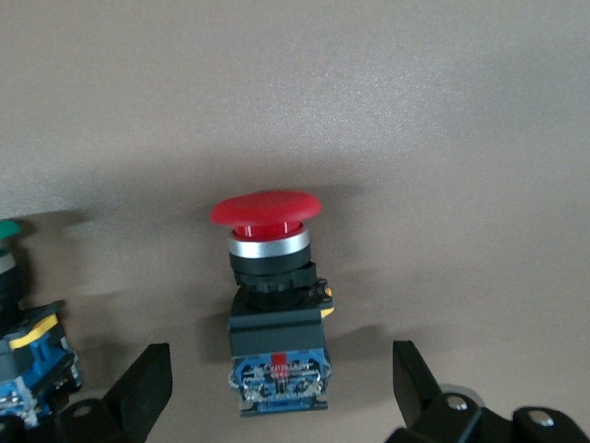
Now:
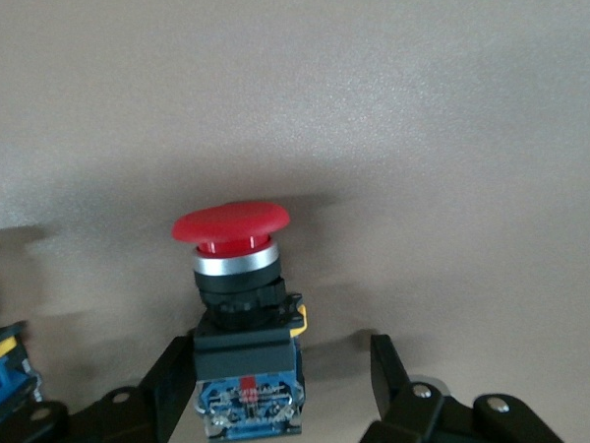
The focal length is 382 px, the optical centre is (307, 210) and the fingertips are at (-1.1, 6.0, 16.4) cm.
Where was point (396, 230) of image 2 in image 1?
[417, 221]
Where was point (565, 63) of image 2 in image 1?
[581, 64]
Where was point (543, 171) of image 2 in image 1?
[557, 167]
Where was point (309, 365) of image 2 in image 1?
[332, 347]
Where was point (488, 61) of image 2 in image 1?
[508, 61]
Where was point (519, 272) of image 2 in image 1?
[532, 262]
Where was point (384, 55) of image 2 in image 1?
[410, 54]
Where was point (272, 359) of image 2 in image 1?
[303, 338]
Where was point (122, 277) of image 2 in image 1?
[156, 260]
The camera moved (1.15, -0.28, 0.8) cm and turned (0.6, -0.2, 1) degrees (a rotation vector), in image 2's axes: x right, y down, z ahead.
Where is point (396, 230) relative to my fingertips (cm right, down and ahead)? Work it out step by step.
In image 1: (417, 221)
Lens distortion: small
Without the rotation = (417, 221) rotated by (-0.6, 0.2, -1) degrees = (419, 223)
Shift in x = 419 - 396 = 23 px
Pixels from centre = 419 - 307 = 112 px
Depth = (focal length * move right - pixels from centre * move ahead) / shift = (382 * 1.15 - 112 * 0.8) / 23 = (439.3 - 89.6) / 23 = 349.7 / 23 = 15.2 cm
Right of the camera = (x - centre x) * depth / focal length = (396 - 307) * 15.2 / 382 = 3.5 cm
Down from the camera = (y - centre y) * depth / focal length = (230 - 210) * 15.2 / 382 = 0.8 cm
Offset = (right, down, depth) - fingertips = (3.5, 0.8, 15.2) - (-1.1, 6.0, 16.4) = (4.6, -5.2, -1.2) cm
Between the fingers? no
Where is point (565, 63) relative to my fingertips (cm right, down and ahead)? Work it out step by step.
In image 1: (581, 64)
Lens distortion: small
Without the rotation = (581, 64) rotated by (-0.6, 0.2, -1) degrees = (579, 63)
Shift in x = 579 - 565 = 14 px
Pixels from centre = 579 - 307 = 272 px
Depth = (focal length * move right - pixels from centre * move ahead) / shift = (382 * 1.15 - 272 * 0.8) / 14 = (439.3 - 217.6) / 14 = 221.7 / 14 = 15.8 cm
Right of the camera: about 10.9 cm
Down from the camera: about -6.2 cm
Offset = (right, down, depth) - fingertips = (10.9, -6.2, 15.8) - (-1.1, 6.0, 16.4) = (12.0, -12.2, -0.6) cm
Between the fingers? no
